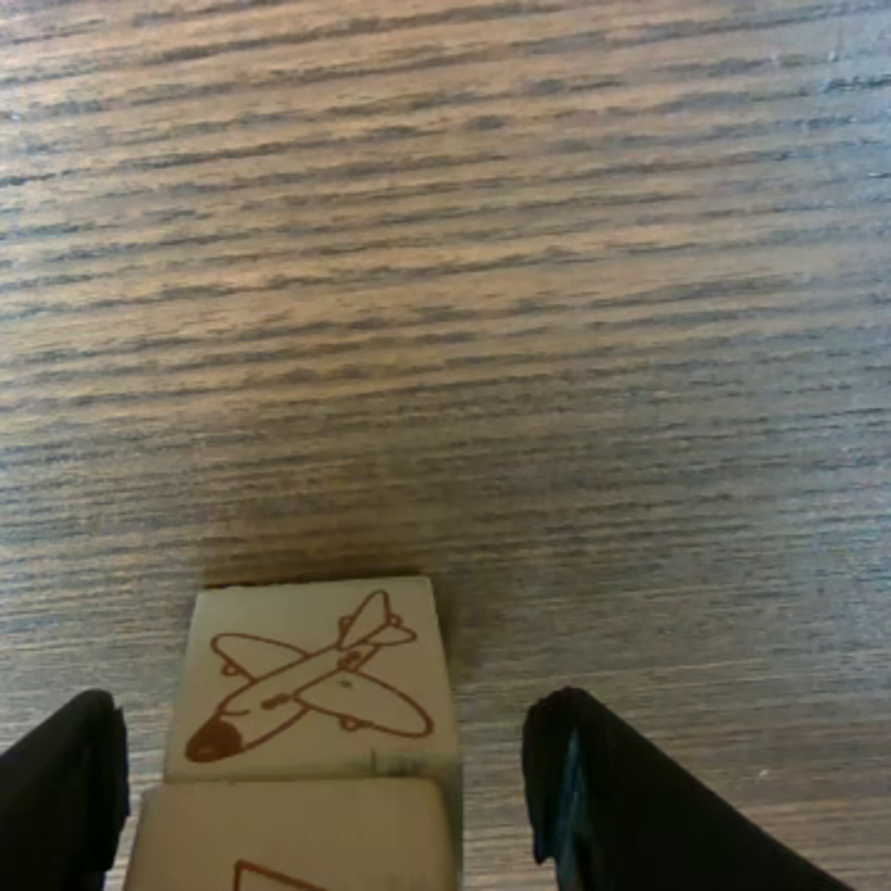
* **the aeroplane drawing located at (305,681) L-R distance from jaws:** Left 3 mm
* **fingertips to the pale wooden cube located at (322,832):** 23 mm
